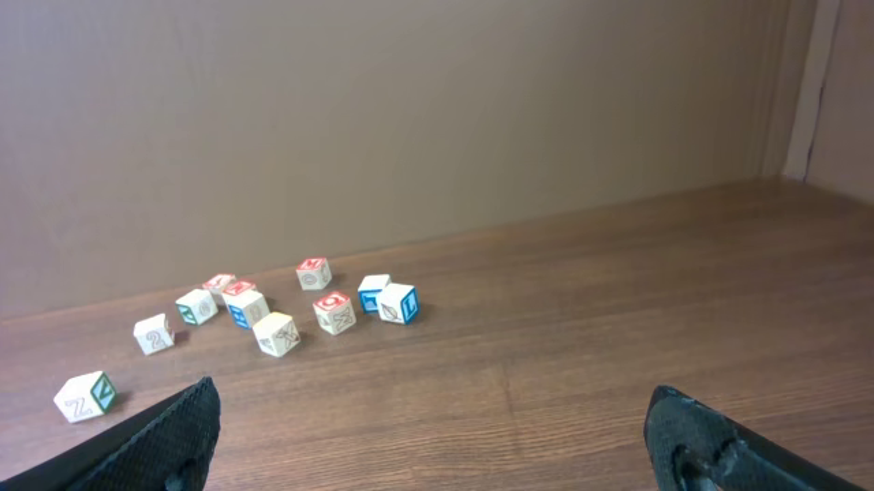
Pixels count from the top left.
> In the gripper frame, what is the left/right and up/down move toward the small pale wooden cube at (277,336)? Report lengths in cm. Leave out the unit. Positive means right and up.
[-15.5, -19.3]
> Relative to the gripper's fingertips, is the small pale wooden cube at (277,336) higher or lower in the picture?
higher
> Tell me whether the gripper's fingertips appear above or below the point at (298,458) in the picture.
above
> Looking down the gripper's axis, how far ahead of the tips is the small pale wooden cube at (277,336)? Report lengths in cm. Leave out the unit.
28.6
